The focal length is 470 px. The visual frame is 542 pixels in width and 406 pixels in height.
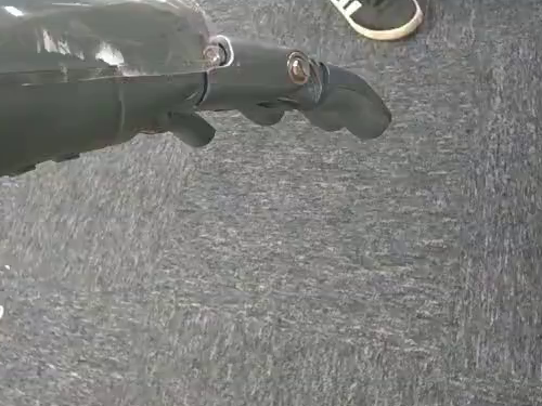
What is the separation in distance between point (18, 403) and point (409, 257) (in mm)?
710

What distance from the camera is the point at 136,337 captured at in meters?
0.772

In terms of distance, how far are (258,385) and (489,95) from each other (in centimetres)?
53.2

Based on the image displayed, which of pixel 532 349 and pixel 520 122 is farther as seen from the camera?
pixel 520 122

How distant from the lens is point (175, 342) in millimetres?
736

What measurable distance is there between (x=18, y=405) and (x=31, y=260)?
0.915 ft

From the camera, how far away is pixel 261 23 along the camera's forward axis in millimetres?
982

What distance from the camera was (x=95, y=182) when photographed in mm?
973

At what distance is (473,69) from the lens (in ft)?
2.377

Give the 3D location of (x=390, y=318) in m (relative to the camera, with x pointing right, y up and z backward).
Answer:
(0.154, -0.149, -0.614)

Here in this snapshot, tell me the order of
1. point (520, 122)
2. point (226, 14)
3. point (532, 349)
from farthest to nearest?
point (226, 14) > point (520, 122) > point (532, 349)

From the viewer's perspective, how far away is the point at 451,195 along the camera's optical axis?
651 mm

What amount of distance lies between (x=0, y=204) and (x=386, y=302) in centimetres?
91.1

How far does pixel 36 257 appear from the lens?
953mm

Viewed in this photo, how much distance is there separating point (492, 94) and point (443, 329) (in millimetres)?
352

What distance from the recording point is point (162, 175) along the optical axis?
898 millimetres

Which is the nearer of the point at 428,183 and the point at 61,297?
the point at 428,183

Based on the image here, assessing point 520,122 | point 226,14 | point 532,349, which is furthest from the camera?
point 226,14

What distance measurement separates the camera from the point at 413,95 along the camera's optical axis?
74.7 cm

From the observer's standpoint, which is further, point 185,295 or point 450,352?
point 185,295

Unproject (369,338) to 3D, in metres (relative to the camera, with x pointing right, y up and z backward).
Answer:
(0.126, -0.174, -0.615)

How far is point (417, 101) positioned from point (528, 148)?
177 mm

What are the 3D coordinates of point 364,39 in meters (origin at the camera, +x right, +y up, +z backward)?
(0.169, 0.295, -0.843)
